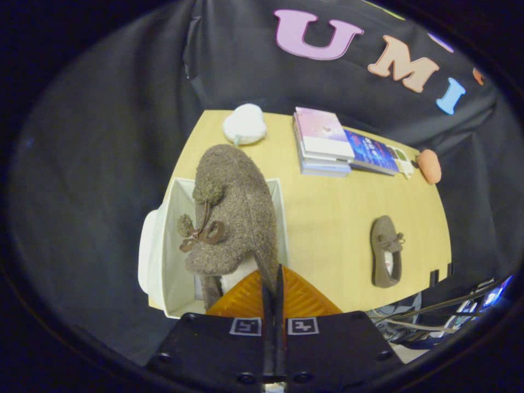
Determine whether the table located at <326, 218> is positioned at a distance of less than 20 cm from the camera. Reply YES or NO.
NO
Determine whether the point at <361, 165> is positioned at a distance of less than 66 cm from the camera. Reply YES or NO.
YES
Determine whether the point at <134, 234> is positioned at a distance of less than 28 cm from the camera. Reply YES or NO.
NO
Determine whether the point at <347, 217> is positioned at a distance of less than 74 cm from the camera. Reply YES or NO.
YES
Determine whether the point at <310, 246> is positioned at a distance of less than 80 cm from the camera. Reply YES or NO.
YES
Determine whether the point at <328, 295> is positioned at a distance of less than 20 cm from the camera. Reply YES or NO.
NO
